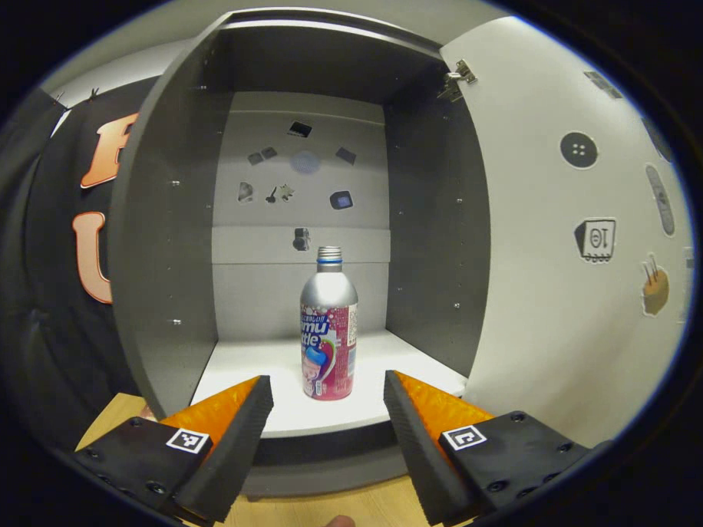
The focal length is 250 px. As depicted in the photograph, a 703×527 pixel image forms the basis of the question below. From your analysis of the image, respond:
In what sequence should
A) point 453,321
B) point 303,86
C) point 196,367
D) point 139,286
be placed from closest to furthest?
point 139,286
point 196,367
point 453,321
point 303,86

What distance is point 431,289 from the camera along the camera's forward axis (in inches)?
15.33

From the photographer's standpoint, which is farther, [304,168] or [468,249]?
[304,168]

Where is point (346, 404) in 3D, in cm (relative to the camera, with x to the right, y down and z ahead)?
(-0.1, 18.9, 24.6)

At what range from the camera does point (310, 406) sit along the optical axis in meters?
0.237

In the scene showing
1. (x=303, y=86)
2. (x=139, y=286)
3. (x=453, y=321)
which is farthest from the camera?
(x=303, y=86)

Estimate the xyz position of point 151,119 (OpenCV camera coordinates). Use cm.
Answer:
(-16.0, -14.1, 11.6)

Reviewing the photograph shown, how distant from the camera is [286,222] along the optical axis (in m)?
0.454

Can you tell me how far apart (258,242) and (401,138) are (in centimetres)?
38.2

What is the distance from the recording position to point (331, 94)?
45.5cm

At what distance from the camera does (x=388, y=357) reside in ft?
1.260

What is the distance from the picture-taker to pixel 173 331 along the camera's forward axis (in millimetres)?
203

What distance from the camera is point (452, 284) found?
343 millimetres

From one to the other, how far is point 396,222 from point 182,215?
15.41 inches

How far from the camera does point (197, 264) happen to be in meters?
0.313

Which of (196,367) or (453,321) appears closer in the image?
(196,367)

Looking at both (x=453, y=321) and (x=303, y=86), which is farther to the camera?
(x=303, y=86)

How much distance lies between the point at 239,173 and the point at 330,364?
0.420 metres

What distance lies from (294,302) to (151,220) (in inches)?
13.14

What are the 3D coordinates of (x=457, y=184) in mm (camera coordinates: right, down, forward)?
(159, -132, 324)

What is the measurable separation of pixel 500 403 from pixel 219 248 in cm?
52.1

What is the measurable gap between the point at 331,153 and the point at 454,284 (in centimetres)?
38.3

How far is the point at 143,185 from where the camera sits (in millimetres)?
138
